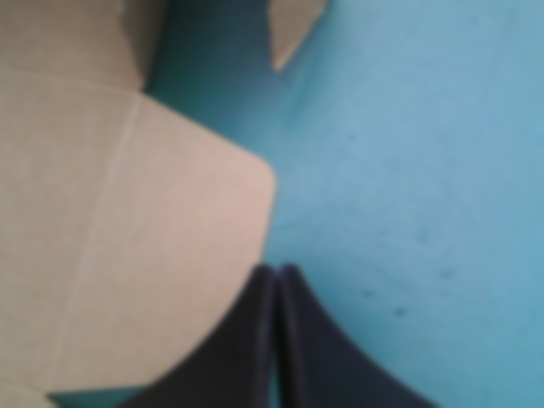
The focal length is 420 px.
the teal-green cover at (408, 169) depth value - 240 millimeters
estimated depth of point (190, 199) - 245 millimeters
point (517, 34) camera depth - 254 millimeters
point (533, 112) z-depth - 243 millimeters
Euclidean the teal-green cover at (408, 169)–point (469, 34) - 94 millimeters
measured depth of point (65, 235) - 245 millimeters
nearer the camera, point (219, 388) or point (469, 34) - Point (219, 388)
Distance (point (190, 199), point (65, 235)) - 75 millimeters
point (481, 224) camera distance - 231 millimeters
